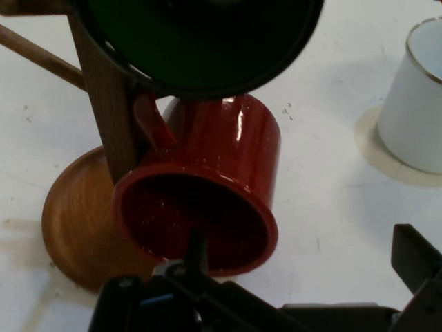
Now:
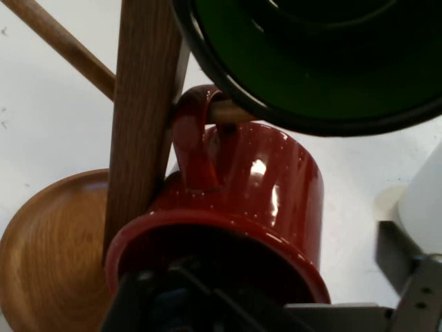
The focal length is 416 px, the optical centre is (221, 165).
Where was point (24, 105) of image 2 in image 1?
[41, 100]
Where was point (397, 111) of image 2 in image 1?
[256, 73]
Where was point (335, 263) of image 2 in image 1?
[320, 185]
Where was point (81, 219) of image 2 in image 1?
[101, 185]
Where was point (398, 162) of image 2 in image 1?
[380, 84]
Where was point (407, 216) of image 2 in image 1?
[384, 133]
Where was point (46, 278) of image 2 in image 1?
[82, 233]
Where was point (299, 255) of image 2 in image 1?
[239, 183]
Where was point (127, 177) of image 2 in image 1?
[116, 148]
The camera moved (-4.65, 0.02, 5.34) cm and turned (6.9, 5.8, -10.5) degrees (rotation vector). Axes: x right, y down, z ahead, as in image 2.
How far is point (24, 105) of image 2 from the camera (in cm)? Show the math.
In image 1: (41, 100)
Lens distortion: small
Without the rotation = (41, 100) rotated by (-6.9, -5.8, 10.5) degrees = (3, 112)
Disparity in x = 3 − 24 = -21 px
Pixels from centre = 3 − 221 = -218 px
Depth = (focal length × move right − pixels from centre × move ahead) / disparity = (416 × (-4.65) − (-218) × 5.34) / (-21) = (-1934.4 − (-1164.12)) / (-21) = -770.28 / (-21) = 36.7 cm
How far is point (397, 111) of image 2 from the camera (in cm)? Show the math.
In image 1: (256, 73)
Lens distortion: small
Without the rotation = (256, 73) rotated by (-6.9, -5.8, 10.5) degrees = (225, 128)
Disparity in x = 225 − 397 = -172 px
Pixels from centre = 225 − 221 = 4 px
Depth = (focal length × move right − pixels from centre × move ahead) / disparity = (416 × (-4.65) − 4 × 5.34) / (-172) = (-1934.4 − 21.36) / (-172) = -1955.76 / (-172) = 11.4 cm
